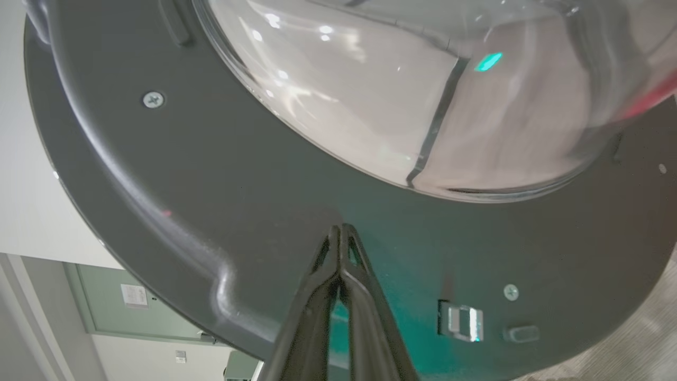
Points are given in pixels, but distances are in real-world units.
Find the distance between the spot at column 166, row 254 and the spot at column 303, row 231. 0.053 m
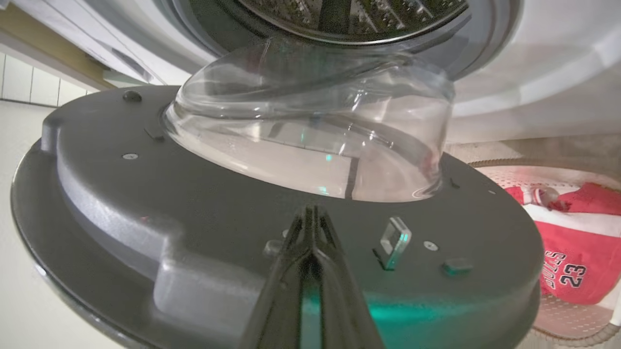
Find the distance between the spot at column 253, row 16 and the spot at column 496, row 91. 0.357 m
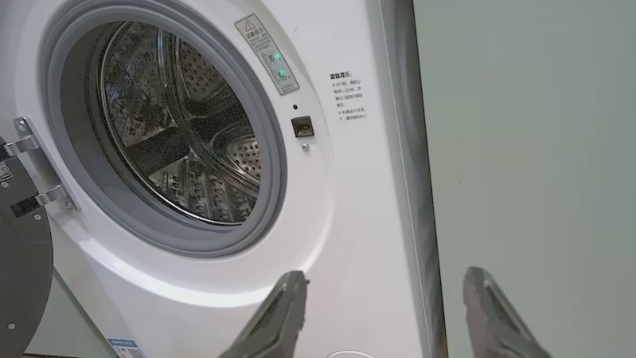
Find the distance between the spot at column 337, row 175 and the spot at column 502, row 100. 0.191 m
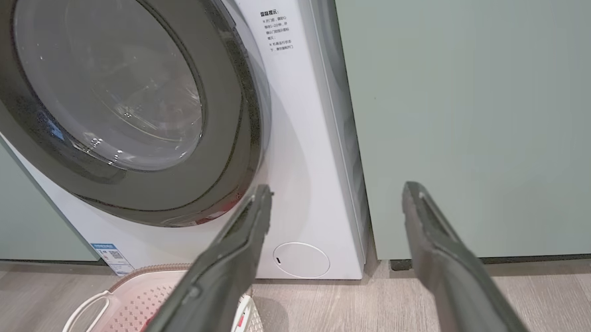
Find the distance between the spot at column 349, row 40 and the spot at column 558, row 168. 0.348 m
